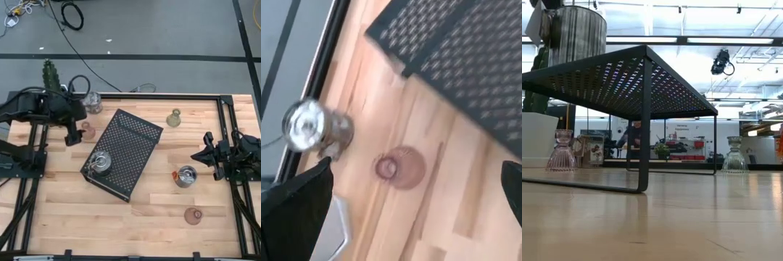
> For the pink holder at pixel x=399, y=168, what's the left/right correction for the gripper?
Left 11 mm
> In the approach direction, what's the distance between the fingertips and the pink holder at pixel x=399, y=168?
Approx. 171 mm
